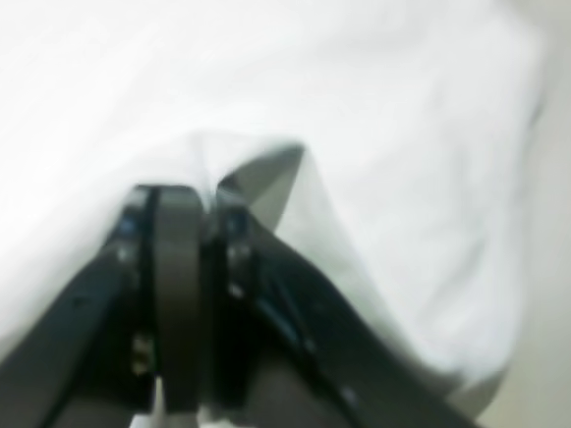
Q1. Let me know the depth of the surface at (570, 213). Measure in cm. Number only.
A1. 23.2

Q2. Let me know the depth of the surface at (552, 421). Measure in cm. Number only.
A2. 20.9

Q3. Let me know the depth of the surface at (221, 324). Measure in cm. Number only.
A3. 9.6

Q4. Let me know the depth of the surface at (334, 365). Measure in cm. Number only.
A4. 7.0

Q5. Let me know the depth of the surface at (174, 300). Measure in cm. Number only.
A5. 9.3

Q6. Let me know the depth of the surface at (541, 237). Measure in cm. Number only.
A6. 23.0

